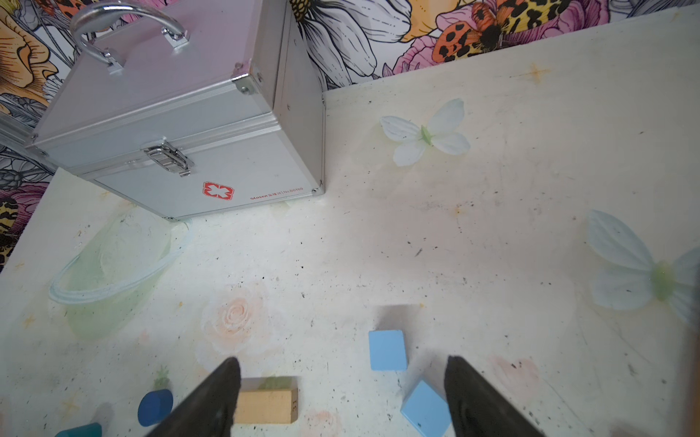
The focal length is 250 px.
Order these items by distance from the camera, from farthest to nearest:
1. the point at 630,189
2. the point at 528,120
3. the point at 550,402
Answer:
the point at 528,120
the point at 630,189
the point at 550,402

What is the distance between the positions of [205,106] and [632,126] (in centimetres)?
40.4

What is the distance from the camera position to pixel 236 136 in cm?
22.5

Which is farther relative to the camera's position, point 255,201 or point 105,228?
point 105,228

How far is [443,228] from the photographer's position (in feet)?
0.86

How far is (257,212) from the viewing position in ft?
1.11

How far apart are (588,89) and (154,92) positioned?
43.7 centimetres

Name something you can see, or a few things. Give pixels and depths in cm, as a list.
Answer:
- case (170,113): 20.4 cm

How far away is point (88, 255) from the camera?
0.41 m

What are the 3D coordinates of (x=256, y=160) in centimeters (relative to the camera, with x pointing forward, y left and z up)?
(25.5, 9.0, 7.0)

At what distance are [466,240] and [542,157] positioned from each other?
119mm

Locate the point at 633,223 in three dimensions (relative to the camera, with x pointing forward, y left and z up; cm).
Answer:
(21.7, -25.8, 0.7)

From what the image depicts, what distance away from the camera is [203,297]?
31.3cm

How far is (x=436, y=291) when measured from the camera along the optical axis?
24.1cm

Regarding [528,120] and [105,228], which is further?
[105,228]

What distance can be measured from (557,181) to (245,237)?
361 mm

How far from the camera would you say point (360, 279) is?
0.27 metres

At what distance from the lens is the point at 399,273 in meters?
0.26
